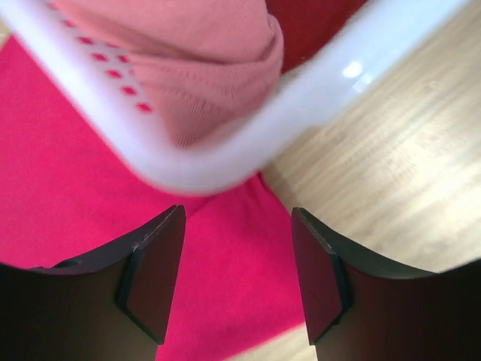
1. Horizontally in the image, which side of the pink garment at (206, 56) is the gripper on? Answer in JSON.
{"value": "right"}
2. Does steering the gripper right carry it toward the cloth at (71, 198)? Answer in JSON.
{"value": false}
3. Image-space vertical direction needed to move the pink garment at (206, 56) onto the cloth at (71, 198): up or down? Answer in JSON.
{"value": "down"}
4. would the cloth at (71, 198) travel farther from the camera or closer to it on its way to the pink garment at (206, 56)? Answer in JSON.
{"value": "closer"}
